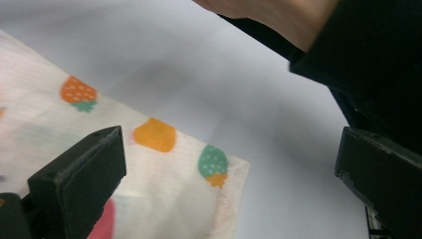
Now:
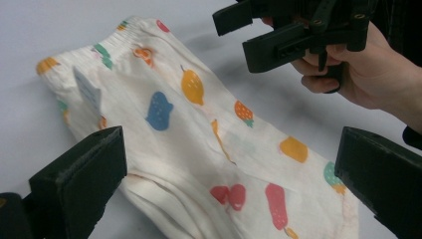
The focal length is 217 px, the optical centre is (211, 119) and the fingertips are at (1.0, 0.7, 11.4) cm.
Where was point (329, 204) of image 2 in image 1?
[195, 206]
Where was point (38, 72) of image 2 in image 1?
out of view
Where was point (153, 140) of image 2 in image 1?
out of view
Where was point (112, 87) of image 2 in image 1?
out of view
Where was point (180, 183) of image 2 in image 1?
out of view
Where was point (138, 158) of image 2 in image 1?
out of view
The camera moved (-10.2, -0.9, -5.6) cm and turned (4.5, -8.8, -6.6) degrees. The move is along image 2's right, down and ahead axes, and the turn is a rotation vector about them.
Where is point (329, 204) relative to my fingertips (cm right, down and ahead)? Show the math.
Match in image 1: (195, 206)
Lens distortion: small
Without the rotation = (195, 206) rotated by (-4.5, 8.8, 6.6) degrees = (217, 226)
Disparity in x = 217 - 329 = -112 px
Pixels from centre = 217 - 211 = 6 px
Depth = (focal length * move right - pixels from centre * move ahead) / disparity = (217 * (-10.2) - 6 * (-5.6)) / (-112) = (-2213.4 - (-33.6)) / (-112) = -2179.8 / (-112) = 19.5 cm
Right of the camera ≈ 10.8 cm
Down from the camera ≈ 7.7 cm
From the fingertips = (right, down, depth) - fingertips = (10.8, 7.7, 19.5) - (1.0, 0.7, 11.4) = (9.8, 7.0, 8.1) cm
Would the fingertips close on that exact spot? no
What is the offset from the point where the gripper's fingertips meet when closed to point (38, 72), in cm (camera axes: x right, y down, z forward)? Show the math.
Match in image 1: out of view, so can't triangulate
Depth by eye ≈ 13.9 cm
Right of the camera = (x - centre x) * depth / focal length = (38 - 211) * 13.9 / 217 = -11.1 cm
Down from the camera = (y - centre y) * depth / focal length = (72 - 119) * 13.9 / 217 = -3.0 cm
From the fingertips = (right, down, depth) - fingertips = (-11.1, -3.0, 13.9) - (1.0, 0.7, 11.4) = (-12.1, -3.7, 2.5) cm
Would the fingertips close on that exact spot? no
